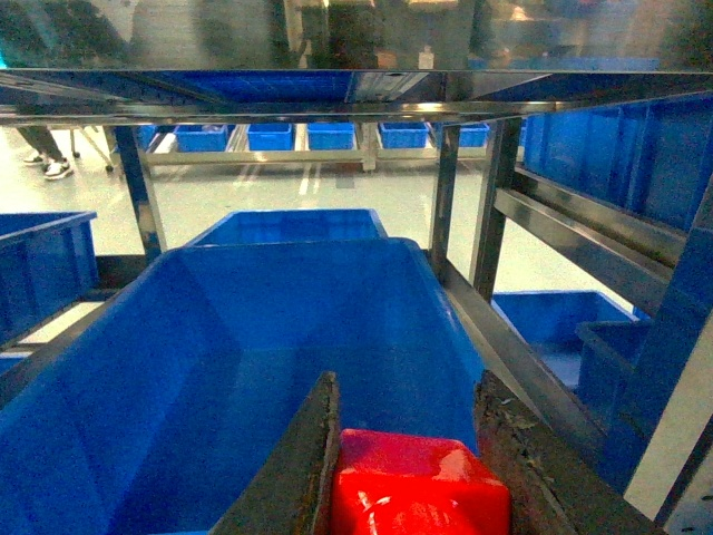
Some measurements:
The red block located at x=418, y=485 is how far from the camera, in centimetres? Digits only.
7.2

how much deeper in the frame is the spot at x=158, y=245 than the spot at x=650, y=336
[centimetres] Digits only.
71.2

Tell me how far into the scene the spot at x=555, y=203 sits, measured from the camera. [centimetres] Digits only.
78.6

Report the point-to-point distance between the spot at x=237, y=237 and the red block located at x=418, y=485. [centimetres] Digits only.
97.4

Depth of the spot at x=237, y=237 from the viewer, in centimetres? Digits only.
99.4

